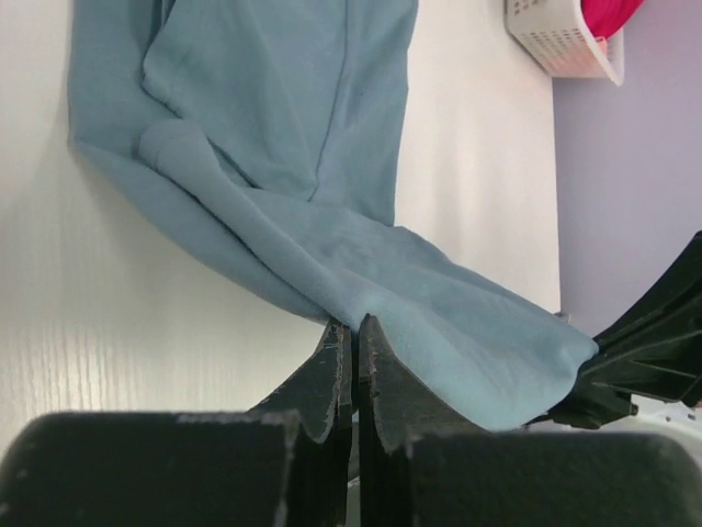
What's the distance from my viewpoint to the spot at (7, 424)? About 21.2 centimeters.
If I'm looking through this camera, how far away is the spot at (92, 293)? About 24.0 centimeters.
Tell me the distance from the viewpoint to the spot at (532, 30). About 62.8 centimeters.
